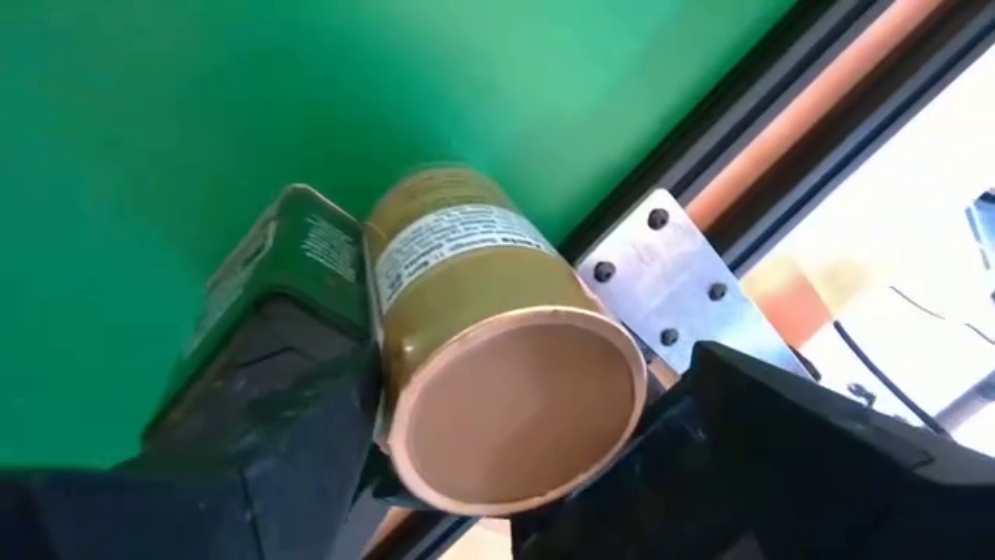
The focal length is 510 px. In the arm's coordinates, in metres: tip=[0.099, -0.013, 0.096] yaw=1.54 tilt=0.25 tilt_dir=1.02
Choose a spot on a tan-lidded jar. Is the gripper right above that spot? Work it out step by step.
Tan-lidded jar: pixel (506, 406)
Going straight down, the gripper lands at: (462, 201)
Gap right in the image ≈ -0.010 m (measured in the arm's xy plane; from this camera angle, the point appears right of the landing spot)
Gap up in the image ≈ -0.005 m
Image right, in the arm's axes = (cos(yaw), sin(yaw)) = (cos(1.54), sin(1.54)) = (0.031, 1.000)
Image up, in the arm's axes = (-sin(yaw), cos(yaw)) = (-1.000, 0.031)
Move = gap right * image right + gap up * image up = -0.010 * (0.031, 1.000) + (-0.005) * (-1.000, 0.031) = (0.005, -0.010) m
New position = tip + move = (0.099, -0.013) + (0.005, -0.010) = (0.104, -0.023) m
Length of the move = sqrt(0.005^2 + (-0.010)^2) = 0.011 m
Lined up (within 0.02 m)? 0.011 < 0.02, so yes
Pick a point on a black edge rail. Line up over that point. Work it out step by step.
Black edge rail: pixel (683, 171)
Going straight down, the gripper lands at: (462, 201)
Gap right in the image ≈ 0.089 m
Gap up in the image ≈ 0.010 m
Image right, in the arm's axes = (cos(yaw), sin(yaw)) = (cos(1.54), sin(1.54)) = (0.031, 1.000)
Image up, in the arm's axes = (-sin(yaw), cos(yaw)) = (-1.000, 0.031)
Move = gap right * image right + gap up * image up = 0.089 * (0.031, 1.000) + 0.010 * (-1.000, 0.031) = (-0.007, 0.089) m
New position = tip + move = (0.099, -0.013) + (-0.007, 0.089) = (0.092, 0.076) m
Length of the move = sqrt((-0.007)^2 + 0.089^2) = 0.089 m
Lined up to begin with (within 0.02 m)? 0.089 >= 0.02, so no
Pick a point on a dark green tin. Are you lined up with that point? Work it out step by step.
Dark green tin: pixel (274, 304)
Going straight down, the gripper lands at: (462, 201)
Gap right in the image ≈ -0.057 m
Gap up in the image ≈ 0.008 m (measured in the arm's xy plane; from this camera angle, the point appears below the landing spot)
Image right, in the arm's axes = (cos(yaw), sin(yaw)) = (cos(1.54), sin(1.54)) = (0.031, 1.000)
Image up, in the arm's axes = (-sin(yaw), cos(yaw)) = (-1.000, 0.031)
Move = gap right * image right + gap up * image up = -0.057 * (0.031, 1.000) + 0.008 * (-1.000, 0.031) = (-0.010, -0.057) m
New position = tip + move = (0.099, -0.013) + (-0.010, -0.057) = (0.089, -0.070) m
Length of the move = sqrt((-0.010)^2 + (-0.057)^2) = 0.058 m
Lined up (within 0.02 m)? 0.058 >= 0.02, so no
